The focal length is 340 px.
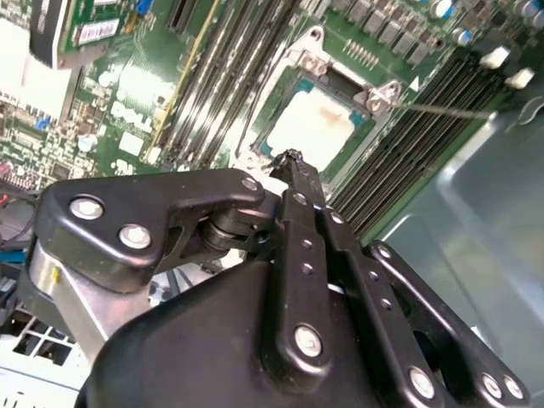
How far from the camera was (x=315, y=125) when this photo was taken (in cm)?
20.5

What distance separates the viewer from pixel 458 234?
0.20m

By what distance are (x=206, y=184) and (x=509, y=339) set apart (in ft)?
0.47

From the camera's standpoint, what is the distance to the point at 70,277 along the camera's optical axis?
0.226 feet

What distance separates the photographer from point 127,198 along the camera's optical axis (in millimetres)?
80

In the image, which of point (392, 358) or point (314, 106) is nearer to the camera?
point (392, 358)

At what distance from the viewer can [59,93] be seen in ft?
0.64

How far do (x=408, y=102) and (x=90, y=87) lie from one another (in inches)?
7.64

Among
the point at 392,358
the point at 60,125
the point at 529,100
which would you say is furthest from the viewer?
the point at 60,125

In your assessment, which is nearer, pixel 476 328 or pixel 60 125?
pixel 476 328

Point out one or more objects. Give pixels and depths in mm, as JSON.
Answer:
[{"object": "thin socket lever", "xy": [442, 109], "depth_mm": 205}]

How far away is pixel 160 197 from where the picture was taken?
0.286ft

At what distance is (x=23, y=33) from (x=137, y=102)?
66 millimetres

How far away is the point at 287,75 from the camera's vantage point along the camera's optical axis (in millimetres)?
196

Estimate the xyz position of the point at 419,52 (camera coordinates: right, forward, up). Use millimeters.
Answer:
(81, 184, 84)

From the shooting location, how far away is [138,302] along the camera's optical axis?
72 mm

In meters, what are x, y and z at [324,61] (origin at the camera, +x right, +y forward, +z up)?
(0.030, 0.191, 0.081)
